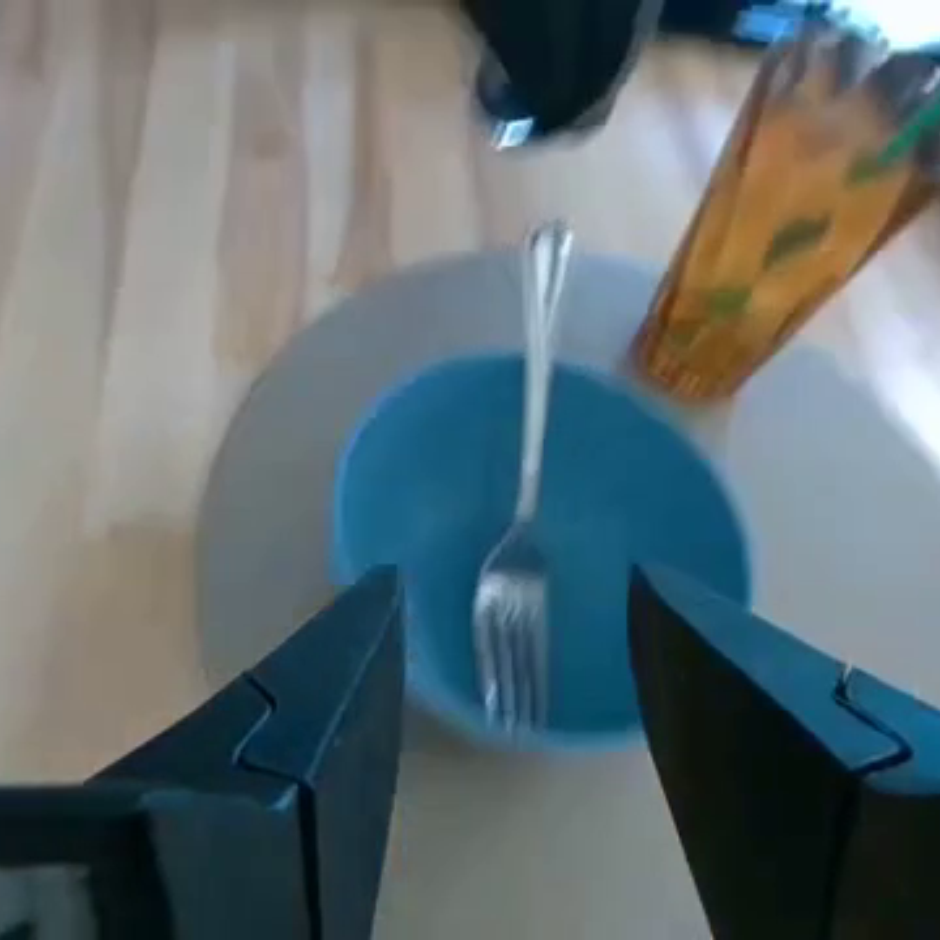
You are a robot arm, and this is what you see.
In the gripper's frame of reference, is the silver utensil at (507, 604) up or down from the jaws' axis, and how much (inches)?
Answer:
Move 4.2 in down.
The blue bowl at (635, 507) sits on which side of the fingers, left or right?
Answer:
Should be right.
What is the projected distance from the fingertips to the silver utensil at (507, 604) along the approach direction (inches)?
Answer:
Around 7.4 in forward.
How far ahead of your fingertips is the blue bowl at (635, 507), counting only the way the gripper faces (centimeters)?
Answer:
About 21.6 cm, forward only.
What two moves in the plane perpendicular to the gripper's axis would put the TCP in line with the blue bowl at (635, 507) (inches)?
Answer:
The gripper should go 2.4 in right and 3.1 in down.
